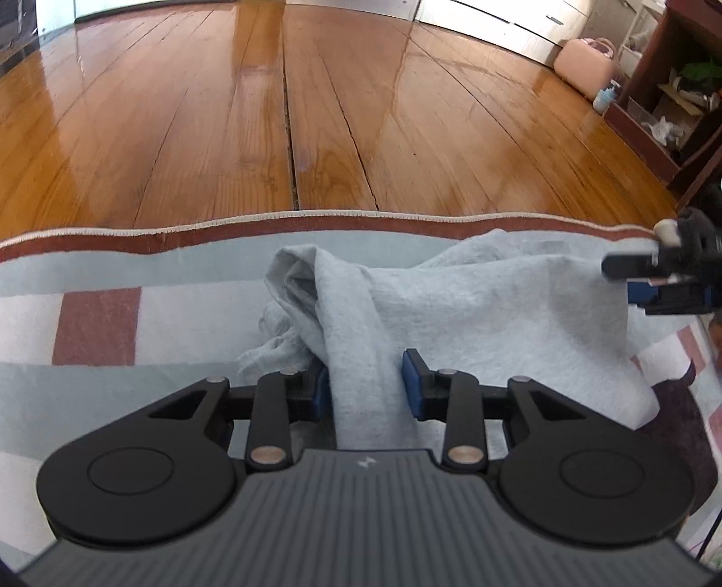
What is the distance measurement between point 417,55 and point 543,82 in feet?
1.895

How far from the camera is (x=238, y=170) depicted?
25.8 centimetres

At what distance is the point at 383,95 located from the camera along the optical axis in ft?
1.336

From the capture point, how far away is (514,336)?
184mm

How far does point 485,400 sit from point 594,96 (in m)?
1.452

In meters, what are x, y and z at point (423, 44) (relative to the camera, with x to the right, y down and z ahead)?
(0.144, -0.621, 0.679)

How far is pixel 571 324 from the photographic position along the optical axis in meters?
0.197

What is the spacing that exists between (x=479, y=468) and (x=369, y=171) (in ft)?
0.903

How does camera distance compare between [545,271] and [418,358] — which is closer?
[418,358]

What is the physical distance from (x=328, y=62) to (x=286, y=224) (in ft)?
1.259

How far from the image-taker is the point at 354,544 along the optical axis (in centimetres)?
4.3

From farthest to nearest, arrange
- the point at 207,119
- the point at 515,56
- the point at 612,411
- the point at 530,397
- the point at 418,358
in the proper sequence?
the point at 515,56, the point at 207,119, the point at 612,411, the point at 418,358, the point at 530,397

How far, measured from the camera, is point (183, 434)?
0.211ft

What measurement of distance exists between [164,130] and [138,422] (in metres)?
0.318

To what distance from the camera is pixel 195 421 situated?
0.070 m

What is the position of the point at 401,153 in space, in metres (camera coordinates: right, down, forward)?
(0.036, -0.140, 0.325)

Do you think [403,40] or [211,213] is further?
[403,40]

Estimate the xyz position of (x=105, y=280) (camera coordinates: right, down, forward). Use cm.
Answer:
(-16.7, -0.7, 17.1)

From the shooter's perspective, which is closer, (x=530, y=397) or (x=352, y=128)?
(x=530, y=397)

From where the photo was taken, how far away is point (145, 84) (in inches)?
12.60

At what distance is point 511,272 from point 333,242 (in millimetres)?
118

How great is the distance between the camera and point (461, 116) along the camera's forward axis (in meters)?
0.431

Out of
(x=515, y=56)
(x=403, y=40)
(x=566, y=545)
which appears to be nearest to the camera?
(x=566, y=545)
